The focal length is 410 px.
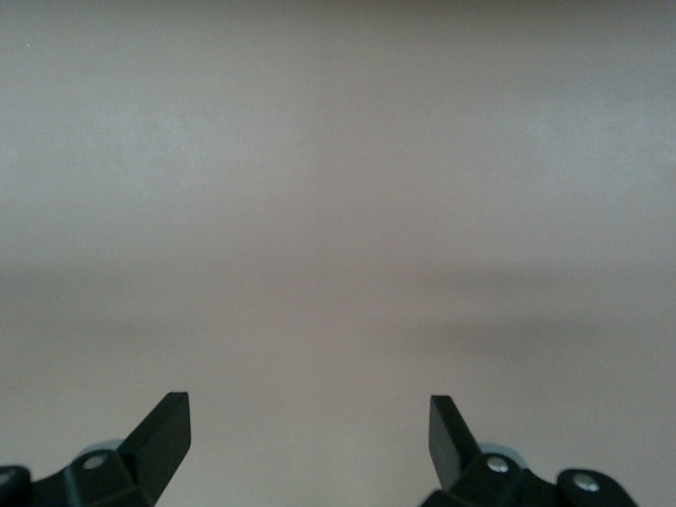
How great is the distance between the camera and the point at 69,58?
20.79 inches

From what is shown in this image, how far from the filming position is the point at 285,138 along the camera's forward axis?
0.541 m

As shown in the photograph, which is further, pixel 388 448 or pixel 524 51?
pixel 388 448

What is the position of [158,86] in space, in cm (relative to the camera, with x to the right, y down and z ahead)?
(-23.9, -22.2, 53.3)

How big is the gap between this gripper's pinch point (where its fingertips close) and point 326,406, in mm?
462

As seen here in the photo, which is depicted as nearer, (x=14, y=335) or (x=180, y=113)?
(x=180, y=113)

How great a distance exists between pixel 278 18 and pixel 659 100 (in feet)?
1.664

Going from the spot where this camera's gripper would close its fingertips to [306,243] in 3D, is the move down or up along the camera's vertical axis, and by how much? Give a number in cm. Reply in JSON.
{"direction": "up", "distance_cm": 7.6}

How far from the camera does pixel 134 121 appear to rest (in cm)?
54.0

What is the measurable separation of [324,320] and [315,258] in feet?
0.295

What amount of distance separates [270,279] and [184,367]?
18.4 cm

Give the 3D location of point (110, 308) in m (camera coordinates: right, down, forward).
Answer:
(-0.328, 0.077, 0.578)

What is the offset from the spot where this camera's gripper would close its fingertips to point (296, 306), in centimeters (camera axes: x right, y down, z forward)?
(-5.2, 1.3, 41.1)

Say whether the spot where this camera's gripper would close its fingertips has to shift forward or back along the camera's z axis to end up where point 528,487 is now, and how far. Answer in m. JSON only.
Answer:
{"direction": "back", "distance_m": 0.063}

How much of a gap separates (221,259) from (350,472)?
0.372m

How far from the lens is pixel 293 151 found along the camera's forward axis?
54.3 cm

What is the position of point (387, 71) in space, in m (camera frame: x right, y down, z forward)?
(0.060, -0.239, 0.528)

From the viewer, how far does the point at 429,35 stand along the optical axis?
521 millimetres

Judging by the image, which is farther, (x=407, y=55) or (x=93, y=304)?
(x=93, y=304)

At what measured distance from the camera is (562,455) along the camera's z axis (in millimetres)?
605

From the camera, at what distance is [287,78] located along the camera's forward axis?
1.741 feet

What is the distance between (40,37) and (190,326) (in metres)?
0.425

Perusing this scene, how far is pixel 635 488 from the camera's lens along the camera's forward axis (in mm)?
611

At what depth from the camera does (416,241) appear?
0.559 metres

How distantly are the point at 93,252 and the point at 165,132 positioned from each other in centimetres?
19.7
